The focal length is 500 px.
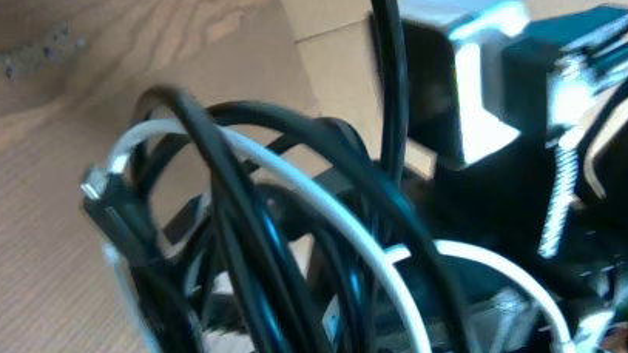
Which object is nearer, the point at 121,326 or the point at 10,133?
the point at 10,133

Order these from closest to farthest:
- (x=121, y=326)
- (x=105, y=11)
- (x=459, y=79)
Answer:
(x=459, y=79), (x=121, y=326), (x=105, y=11)

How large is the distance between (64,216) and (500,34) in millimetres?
310

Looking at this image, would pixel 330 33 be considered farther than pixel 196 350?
Yes

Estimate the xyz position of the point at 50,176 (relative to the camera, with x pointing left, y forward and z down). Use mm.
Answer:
(173, 338, 0)

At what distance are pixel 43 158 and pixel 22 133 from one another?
0.020 m

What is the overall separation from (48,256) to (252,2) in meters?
0.487

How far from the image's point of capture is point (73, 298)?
33.3 centimetres

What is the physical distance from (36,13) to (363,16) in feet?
1.737

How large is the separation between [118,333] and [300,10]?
0.602 meters

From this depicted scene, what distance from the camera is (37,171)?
12.97 inches

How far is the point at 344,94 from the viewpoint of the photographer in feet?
2.815

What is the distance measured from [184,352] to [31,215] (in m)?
0.226

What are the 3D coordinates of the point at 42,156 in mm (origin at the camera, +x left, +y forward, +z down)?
(177, 336, -13)

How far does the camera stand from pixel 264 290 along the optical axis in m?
0.070

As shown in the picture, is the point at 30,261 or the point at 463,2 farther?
the point at 30,261

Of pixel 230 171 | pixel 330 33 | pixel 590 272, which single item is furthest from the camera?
pixel 330 33

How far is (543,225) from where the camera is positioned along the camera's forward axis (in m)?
0.154

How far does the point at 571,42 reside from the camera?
0.403ft

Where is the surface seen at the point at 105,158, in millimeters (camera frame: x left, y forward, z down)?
(156, 387, -14)

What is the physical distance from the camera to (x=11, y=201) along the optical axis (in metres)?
0.308

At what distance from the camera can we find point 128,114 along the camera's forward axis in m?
0.422

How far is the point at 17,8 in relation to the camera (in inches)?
13.61
